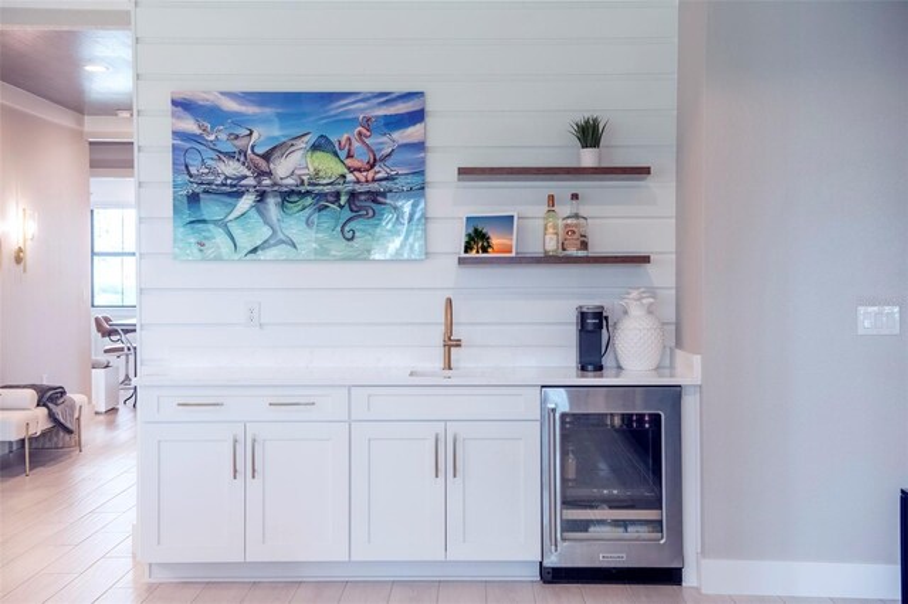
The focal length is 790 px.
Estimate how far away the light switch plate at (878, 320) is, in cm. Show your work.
Edges: (856, 320), (900, 320)
Physical size ≈ 17.2 cm
Apparent size = 900 - 856 = 44 px
Distance from the camera = focal length · physical size / apparent size = 790 · 17.2 / 44 = 308.8 cm
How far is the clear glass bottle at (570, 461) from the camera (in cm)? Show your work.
Edges: (571, 446), (570, 481)
Physical size ≈ 14.1 cm
Apparent size = √((571 - 570)² + (481 - 446)²) = 35 px
Distance from the camera = focal length · physical size / apparent size = 790 · 14.1 / 35 = 318.3 cm
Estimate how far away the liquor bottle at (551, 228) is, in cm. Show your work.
Edges: (551, 193), (551, 255)
Physical size ≈ 27.8 cm
Apparent size = 255 - 193 = 62 px
Distance from the camera = focal length · physical size / apparent size = 790 · 27.8 / 62 = 354.2 cm
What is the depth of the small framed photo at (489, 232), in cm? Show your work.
Edges: (463, 235), (516, 235)
Physical size ≈ 24.1 cm
Apparent size = 516 - 463 = 53 px
Distance from the camera = focal length · physical size / apparent size = 790 · 24.1 / 53 = 359.2 cm
